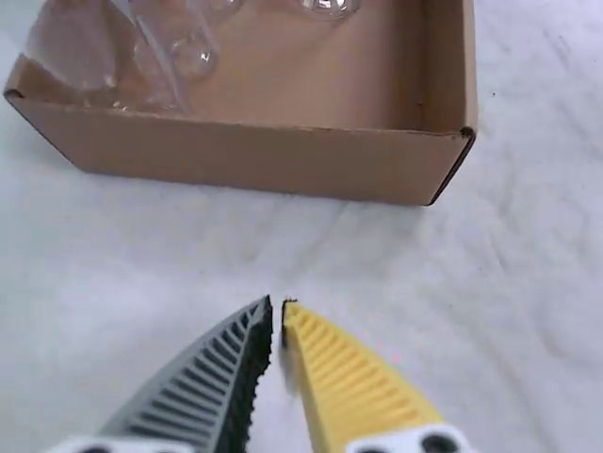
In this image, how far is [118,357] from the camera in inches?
6.21

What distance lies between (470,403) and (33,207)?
0.188m

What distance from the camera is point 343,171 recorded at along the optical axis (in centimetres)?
14.3

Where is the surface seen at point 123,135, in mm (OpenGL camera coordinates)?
(-59, 30, -141)

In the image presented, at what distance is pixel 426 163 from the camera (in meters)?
0.131

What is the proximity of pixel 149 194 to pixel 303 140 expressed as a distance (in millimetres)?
86

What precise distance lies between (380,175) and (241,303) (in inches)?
2.79

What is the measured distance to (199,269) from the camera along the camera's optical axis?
0.168 metres

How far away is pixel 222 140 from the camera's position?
13.3cm

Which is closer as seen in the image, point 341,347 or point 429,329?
point 341,347

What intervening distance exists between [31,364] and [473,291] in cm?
16.7

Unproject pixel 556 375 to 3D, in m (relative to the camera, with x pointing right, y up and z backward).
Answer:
(0.091, -0.052, -0.152)

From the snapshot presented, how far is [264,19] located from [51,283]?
0.152 metres

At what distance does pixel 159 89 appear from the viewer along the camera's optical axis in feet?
0.653

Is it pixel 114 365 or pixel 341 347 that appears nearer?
pixel 341 347

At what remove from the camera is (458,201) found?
0.177 metres

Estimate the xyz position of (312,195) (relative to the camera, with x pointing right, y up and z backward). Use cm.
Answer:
(0.4, 1.3, -17.3)

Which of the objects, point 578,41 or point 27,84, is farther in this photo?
point 578,41

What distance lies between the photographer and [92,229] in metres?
0.175

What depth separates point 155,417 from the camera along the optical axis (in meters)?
0.081

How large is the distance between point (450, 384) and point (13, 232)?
18.1 centimetres
